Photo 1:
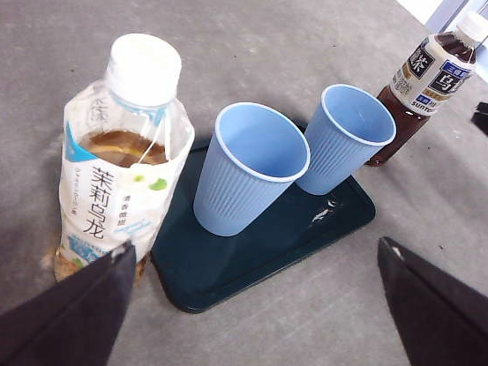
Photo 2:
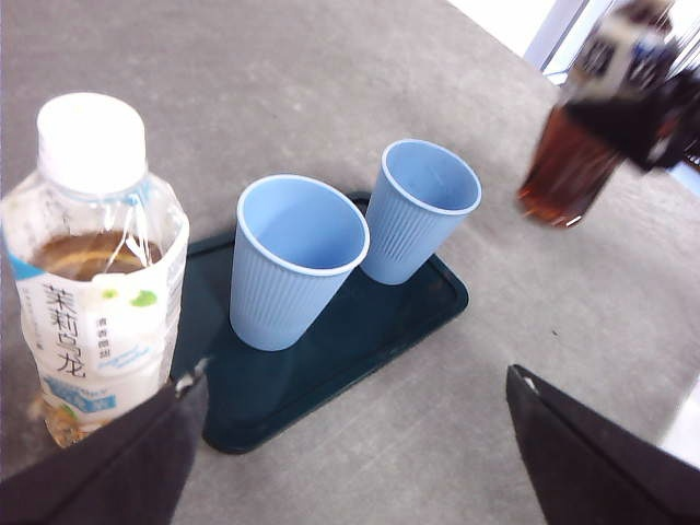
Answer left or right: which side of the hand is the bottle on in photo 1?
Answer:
right
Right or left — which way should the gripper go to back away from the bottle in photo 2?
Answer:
right
